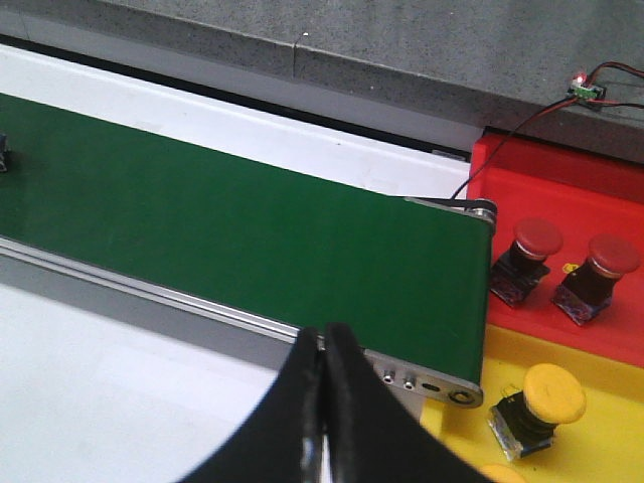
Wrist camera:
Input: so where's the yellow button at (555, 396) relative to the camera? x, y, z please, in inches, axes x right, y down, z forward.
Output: (5.6, 4.0, 11.9)
